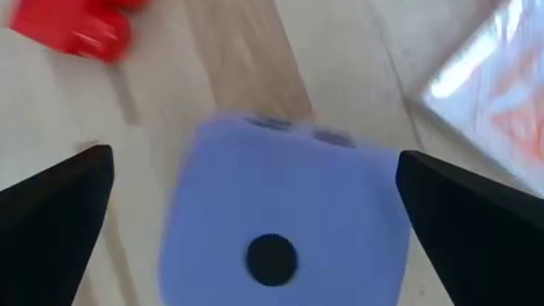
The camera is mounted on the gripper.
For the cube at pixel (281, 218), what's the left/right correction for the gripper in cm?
right: 0.9
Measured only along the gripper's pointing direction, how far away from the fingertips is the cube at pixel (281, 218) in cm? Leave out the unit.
1.1
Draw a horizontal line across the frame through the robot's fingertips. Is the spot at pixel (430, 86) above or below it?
above
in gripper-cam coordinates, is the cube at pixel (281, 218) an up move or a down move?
down
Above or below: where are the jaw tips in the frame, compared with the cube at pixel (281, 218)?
above
